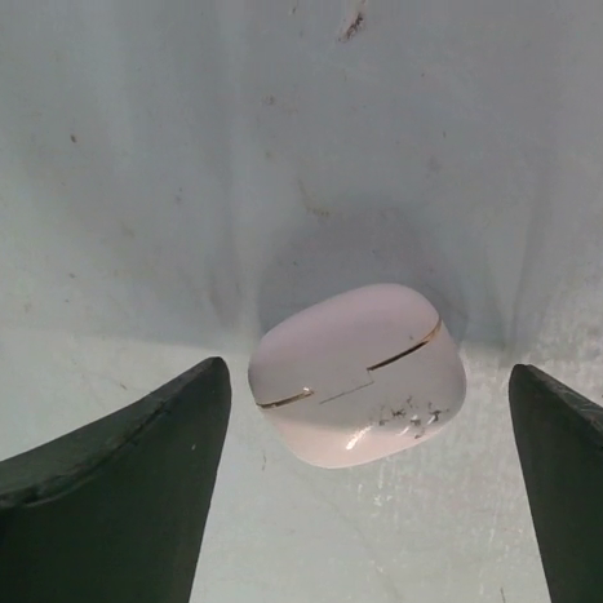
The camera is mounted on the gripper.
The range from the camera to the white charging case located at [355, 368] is fourteen centimetres.
